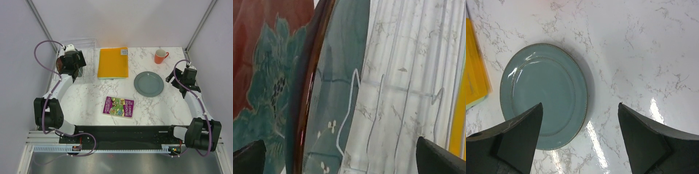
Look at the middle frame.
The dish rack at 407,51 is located 0.265 metres from the end effector's fingertips.
